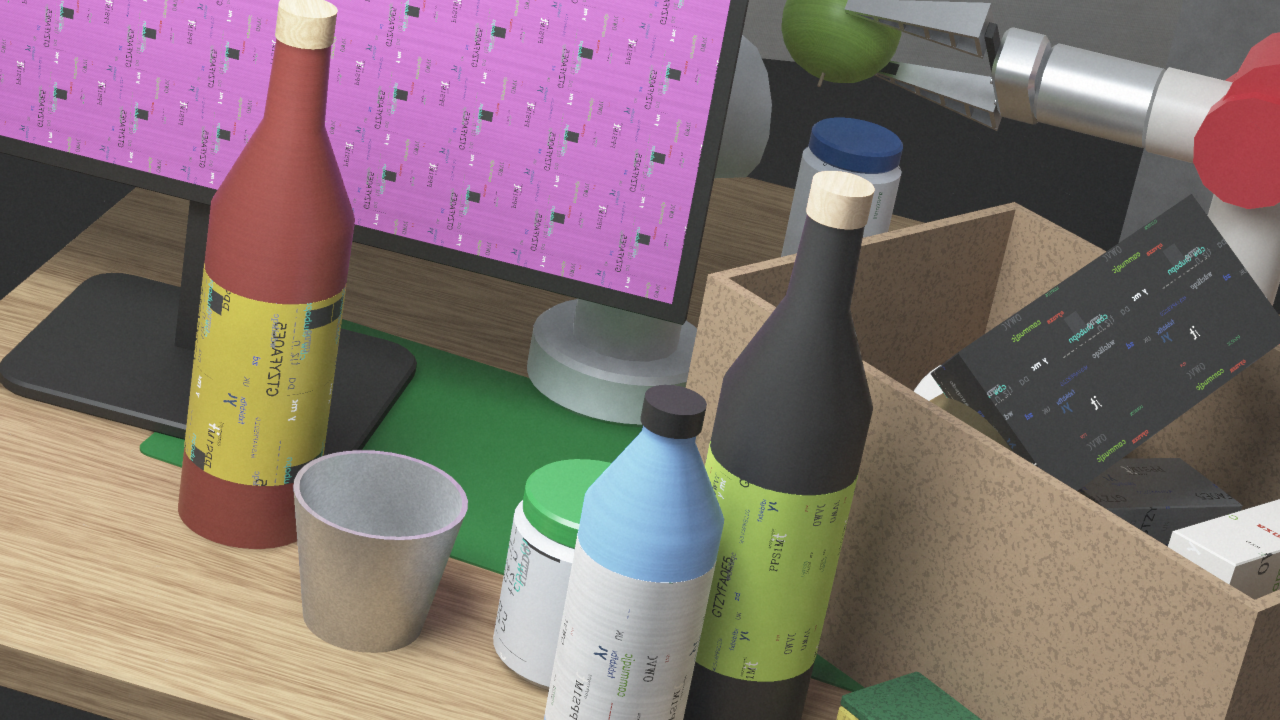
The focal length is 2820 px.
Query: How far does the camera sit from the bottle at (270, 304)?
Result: Close to 1.47 m.
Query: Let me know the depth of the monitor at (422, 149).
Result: It's 1.61 m away.
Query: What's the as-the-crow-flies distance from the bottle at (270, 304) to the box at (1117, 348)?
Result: I'd say 0.44 m.
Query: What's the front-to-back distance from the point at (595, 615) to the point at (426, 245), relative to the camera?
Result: Close to 0.27 m.
